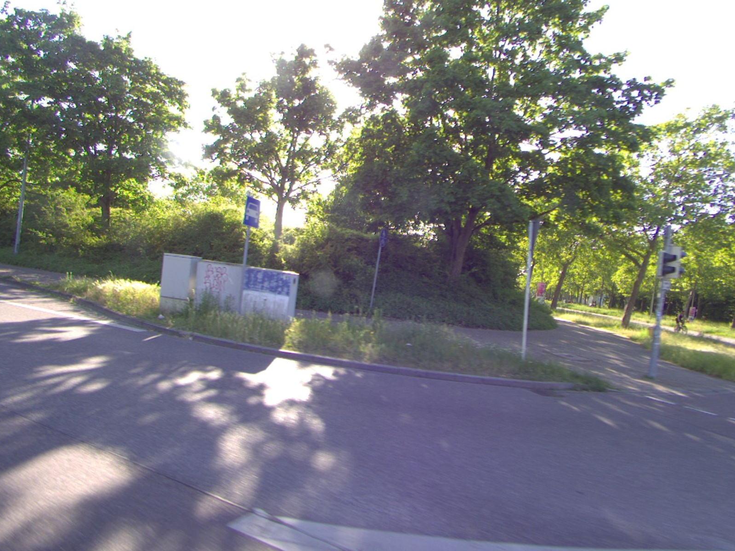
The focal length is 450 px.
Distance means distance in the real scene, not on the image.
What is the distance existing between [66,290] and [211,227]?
22.4 ft

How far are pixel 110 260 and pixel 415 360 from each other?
17537 millimetres

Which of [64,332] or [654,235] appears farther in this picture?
[654,235]

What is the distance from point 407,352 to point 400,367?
3.15 feet

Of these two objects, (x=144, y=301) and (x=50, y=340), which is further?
(x=144, y=301)

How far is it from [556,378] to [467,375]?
1.97 metres

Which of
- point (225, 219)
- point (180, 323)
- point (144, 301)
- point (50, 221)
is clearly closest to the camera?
point (180, 323)

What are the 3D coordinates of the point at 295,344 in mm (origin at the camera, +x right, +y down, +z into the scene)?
(-1376, 1262, 8655)

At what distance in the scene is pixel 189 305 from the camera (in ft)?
33.7

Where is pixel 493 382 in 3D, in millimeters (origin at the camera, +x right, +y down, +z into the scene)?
(2233, 1816, 7911)

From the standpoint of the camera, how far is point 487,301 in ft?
64.7

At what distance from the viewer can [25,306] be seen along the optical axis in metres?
10.2

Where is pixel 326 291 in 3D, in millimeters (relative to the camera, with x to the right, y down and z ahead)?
(-1414, 545, 15975)

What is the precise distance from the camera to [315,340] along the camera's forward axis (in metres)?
8.95

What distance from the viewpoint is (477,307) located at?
17.8m

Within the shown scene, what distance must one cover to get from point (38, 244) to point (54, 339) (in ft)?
66.3

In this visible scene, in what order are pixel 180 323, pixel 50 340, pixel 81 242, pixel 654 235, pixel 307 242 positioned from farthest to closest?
1. pixel 654 235
2. pixel 81 242
3. pixel 307 242
4. pixel 180 323
5. pixel 50 340

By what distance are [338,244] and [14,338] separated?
10.5 metres

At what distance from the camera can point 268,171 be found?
20.7 meters

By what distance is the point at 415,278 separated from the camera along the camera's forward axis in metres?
18.0

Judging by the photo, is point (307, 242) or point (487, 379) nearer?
point (487, 379)

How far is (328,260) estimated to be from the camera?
51.4 feet

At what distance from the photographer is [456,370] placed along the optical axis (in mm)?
8345
